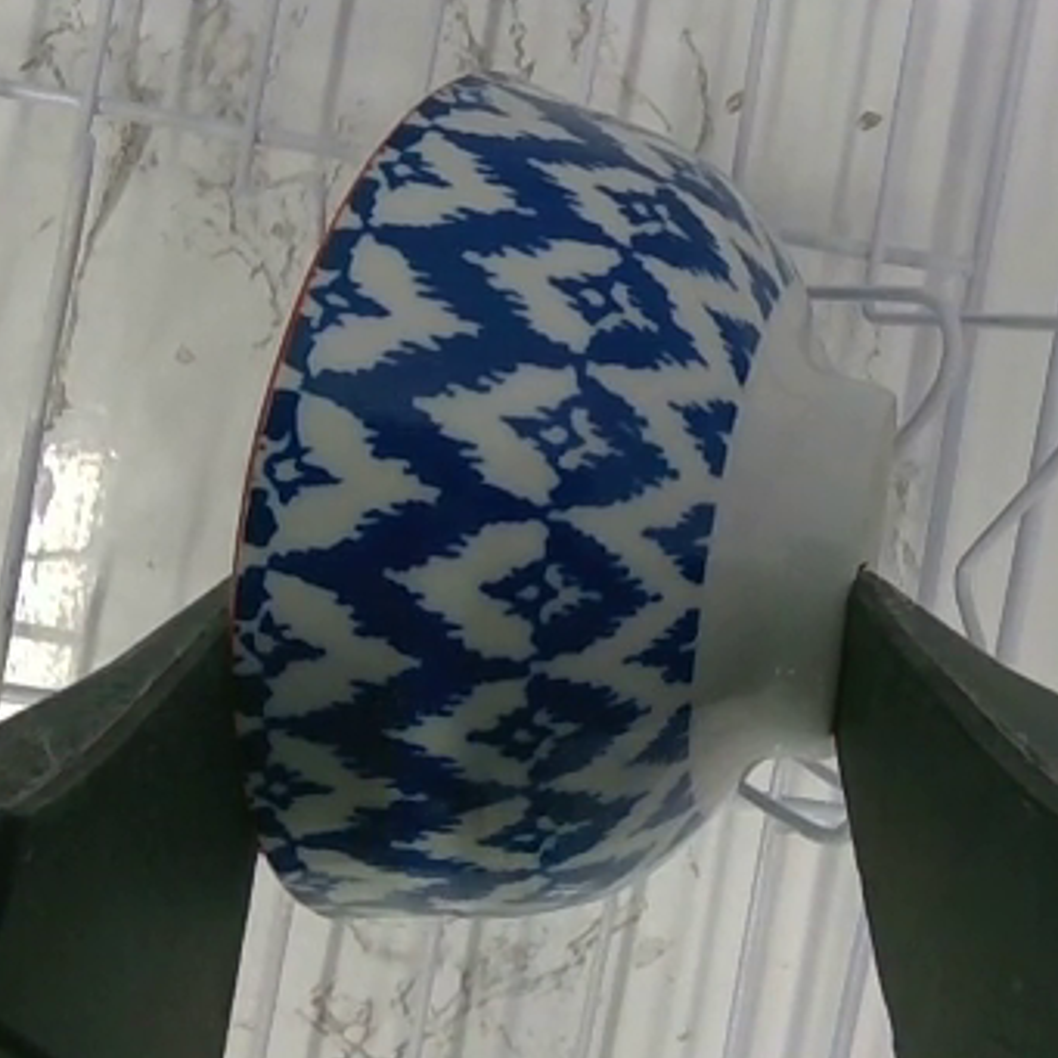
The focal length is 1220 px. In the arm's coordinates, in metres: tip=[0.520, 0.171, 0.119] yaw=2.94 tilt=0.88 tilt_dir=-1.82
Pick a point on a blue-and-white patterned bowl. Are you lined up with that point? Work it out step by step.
Blue-and-white patterned bowl: at (519, 494)
Where the gripper would land if lowered vertically: (555, 602)
Error right in the image ≈ -0.006 m
Error up in the image ≈ 0.014 m
Image right, in the arm's axes = (cos(yaw), sin(yaw)) = (cos(2.94), sin(2.94)) = (-0.980, 0.200)
Image up, in the arm's axes = (-sin(yaw), cos(yaw)) = (-0.200, -0.980)
Move = error right × image right + error up × image up = -0.006 × (-0.980, 0.200) + 0.014 × (-0.200, -0.980) = (0.003, -0.015) m
New position = tip + move = (0.520, 0.171) + (0.003, -0.015) = (0.523, 0.156) m
Length of the move = √(0.003² + (-0.015)²) = 0.015 m
Lined up (within 0.02 m)? 0.015 < 0.02, so yes
